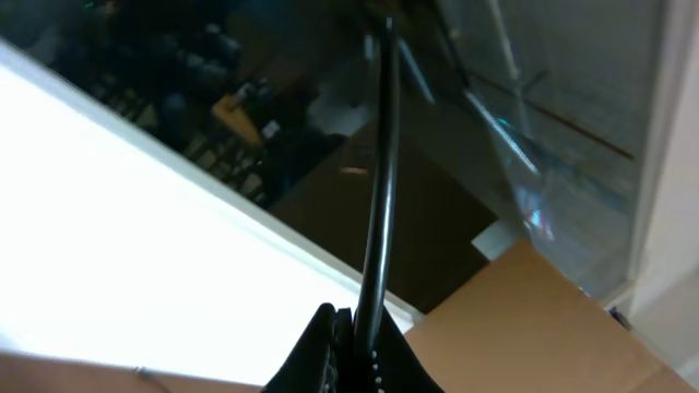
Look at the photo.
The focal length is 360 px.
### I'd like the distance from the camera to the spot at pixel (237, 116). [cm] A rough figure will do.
56 centimetres

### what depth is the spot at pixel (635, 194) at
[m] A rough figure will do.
1.35 metres

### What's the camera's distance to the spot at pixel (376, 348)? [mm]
68 millimetres

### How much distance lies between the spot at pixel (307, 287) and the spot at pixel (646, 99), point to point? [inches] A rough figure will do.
39 inches

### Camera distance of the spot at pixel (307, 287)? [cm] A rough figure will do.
74 centimetres

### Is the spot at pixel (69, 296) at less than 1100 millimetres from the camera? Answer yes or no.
Yes

